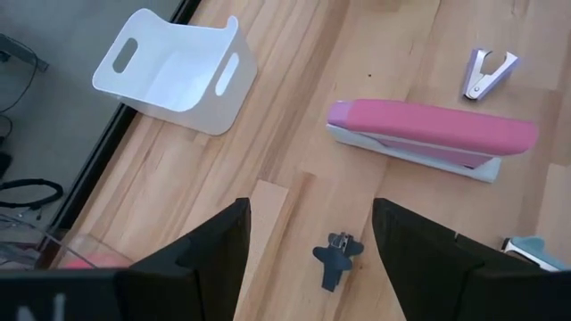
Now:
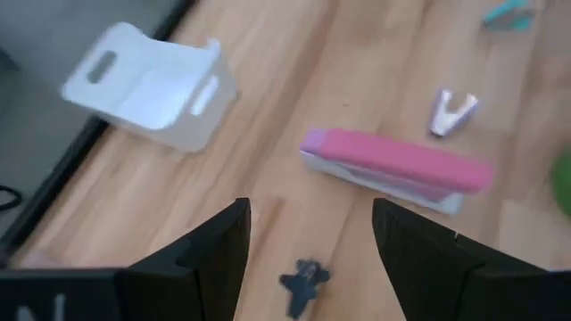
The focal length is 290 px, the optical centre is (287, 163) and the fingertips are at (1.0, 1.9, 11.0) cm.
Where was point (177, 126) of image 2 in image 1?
[201, 107]
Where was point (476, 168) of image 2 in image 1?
[519, 127]
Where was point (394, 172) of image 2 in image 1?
[425, 140]
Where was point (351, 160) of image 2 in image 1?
[378, 131]
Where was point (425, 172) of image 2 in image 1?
[461, 136]
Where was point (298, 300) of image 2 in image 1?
[331, 271]
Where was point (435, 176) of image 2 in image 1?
[471, 142]
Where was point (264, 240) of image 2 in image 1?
[295, 215]
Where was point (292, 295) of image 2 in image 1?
[324, 267]
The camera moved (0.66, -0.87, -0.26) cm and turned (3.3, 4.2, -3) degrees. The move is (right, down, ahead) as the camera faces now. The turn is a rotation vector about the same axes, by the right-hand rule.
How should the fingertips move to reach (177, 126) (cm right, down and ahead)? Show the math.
Match in image 1: (201, 107)
Lens distortion: small
With the camera's turn undone = (201, 107) rotated by (-3.3, -4.2, 3) degrees = (181, 118)
Parallax in y = 118 - 126 = -8 px, too small to triangulate
Depth ≈ 32.5 cm
Right of the camera ≈ -12.5 cm
Down from the camera ≈ -4.2 cm
From the fingertips = (right, down, depth) - fingertips = (-12.5, -4.2, 32.5) - (1.0, 1.9, 11.0) = (-13.5, -6.1, 21.5) cm
Between the fingers? no
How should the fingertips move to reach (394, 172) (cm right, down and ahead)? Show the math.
Match in image 1: (425, 140)
Lens distortion: small
With the camera's turn undone = (425, 140) rotated by (-3.3, -4.2, 3) degrees = (400, 164)
Parallax in y = 164 - 172 = -8 px, too small to triangulate
Depth ≈ 25.8 cm
Right of the camera = (x - centre x) · depth / focal length = (394 - 287) · 25.8 / 290 = 9.5 cm
Down from the camera = (y - centre y) · depth / focal length = (172 - 163) · 25.8 / 290 = 0.8 cm
From the fingertips = (right, down, depth) - fingertips = (9.5, 0.8, 25.8) - (1.0, 1.9, 11.0) = (8.5, -1.1, 14.8) cm
Between the fingers? no
